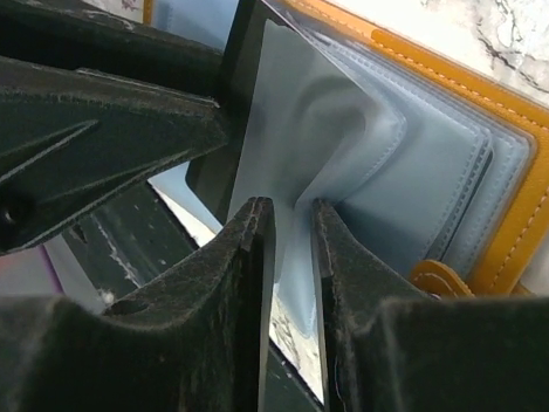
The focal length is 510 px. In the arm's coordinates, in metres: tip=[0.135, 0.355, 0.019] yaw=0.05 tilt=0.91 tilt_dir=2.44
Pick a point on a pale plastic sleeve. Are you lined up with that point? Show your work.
Pale plastic sleeve: pixel (315, 119)
Going straight down, the gripper lands at: (324, 196)
Gap right in the image ≈ 0.000 m
Gap up in the image ≈ 0.025 m
Image right, in the arm's axes = (cos(yaw), sin(yaw)) = (cos(0.05), sin(0.05)) = (0.999, 0.050)
Image up, in the arm's axes = (-sin(yaw), cos(yaw)) = (-0.050, 0.999)
Move = gap right × image right + gap up × image up = 0.000 × (0.999, 0.050) + 0.025 × (-0.050, 0.999) = (-0.001, 0.025) m
Target = tip + move = (0.135, 0.355) + (-0.001, 0.025) = (0.134, 0.380) m
Distance to move = √((-0.001)² + 0.025²) = 0.025 m
Lined up (within 0.02 m)? 0.025 ≥ 0.02, so no
